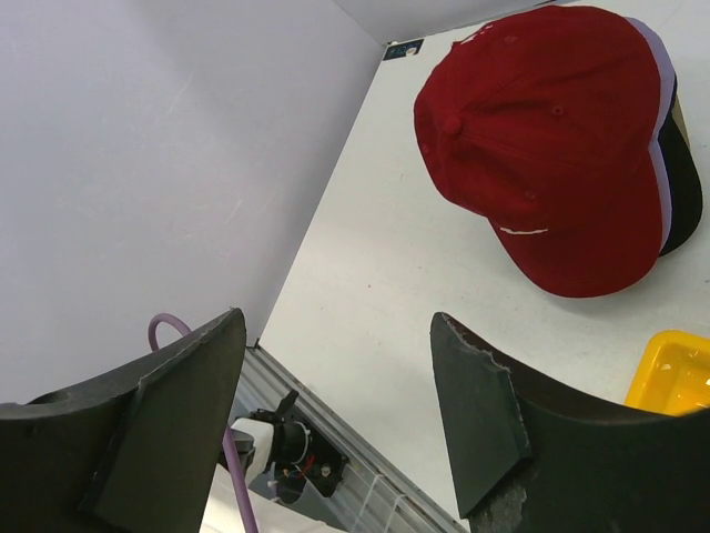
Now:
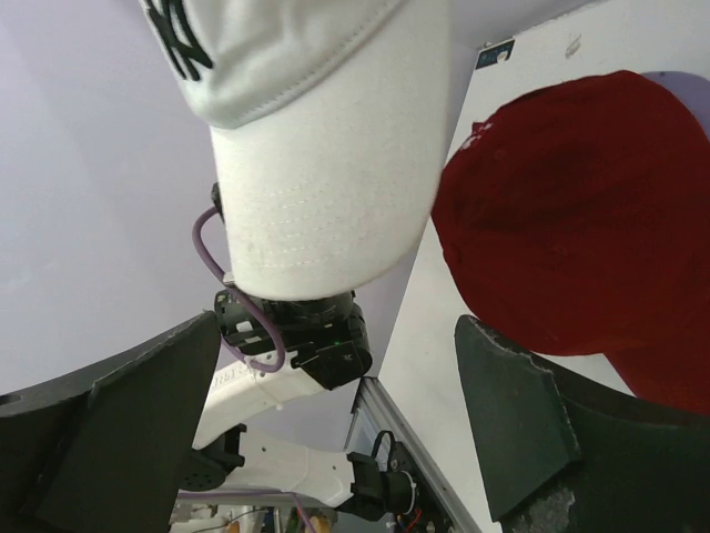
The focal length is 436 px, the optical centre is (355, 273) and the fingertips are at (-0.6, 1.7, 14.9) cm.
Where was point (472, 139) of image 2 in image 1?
[474, 35]
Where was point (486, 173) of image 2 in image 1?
[496, 53]
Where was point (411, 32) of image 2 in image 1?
out of view
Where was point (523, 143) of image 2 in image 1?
[529, 32]
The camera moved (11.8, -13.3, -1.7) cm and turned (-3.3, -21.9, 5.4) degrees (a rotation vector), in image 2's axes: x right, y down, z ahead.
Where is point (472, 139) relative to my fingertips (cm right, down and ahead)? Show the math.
In image 1: (474, 35)
Lens distortion: small
Corrected for the turn = (474, 35) rotated by (3.3, 21.9, -5.4) degrees = (662, -74)
Disparity in y = -74 - 139 = -213 px
Pixels from centre = -74 - 273 = -347 px
Depth = (focal length * move down - pixels from centre * move ahead) / disparity = (436 * (-13.3) - (-347) * (-1.7)) / (-213) = (-5798.8 - 589.9) / (-213) = -6388.7 / (-213) = 30.0 cm
Right of the camera = (x - centre x) * depth / focal length = (472 - 355) * 30.0 / 436 = 8.1 cm
Down from the camera = (y - centre y) * depth / focal length = (139 - 273) * 30.0 / 436 = -9.2 cm
Offset = (right, down, depth) - fingertips = (8.1, -9.2, 30.0) - (-0.6, 1.7, 14.9) = (8.7, -10.9, 15.1) cm
Between the fingers? no
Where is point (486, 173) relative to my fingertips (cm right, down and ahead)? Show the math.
In image 1: (496, 53)
Lens distortion: small
Corrected for the turn = (496, 53) rotated by (3.3, 21.9, -5.4) degrees = (697, -61)
Disparity in y = -61 - 173 = -234 px
Pixels from centre = -61 - 273 = -334 px
Depth = (focal length * move down - pixels from centre * move ahead) / disparity = (436 * (-13.3) - (-334) * (-1.7)) / (-234) = (-5798.8 - 567.8) / (-234) = -6366.6 / (-234) = 27.2 cm
Right of the camera = (x - centre x) * depth / focal length = (486 - 355) * 27.2 / 436 = 8.2 cm
Down from the camera = (y - centre y) * depth / focal length = (173 - 273) * 27.2 / 436 = -6.2 cm
Offset = (right, down, depth) - fingertips = (8.2, -6.2, 27.2) - (-0.6, 1.7, 14.9) = (8.8, -7.9, 12.3) cm
Between the fingers? no
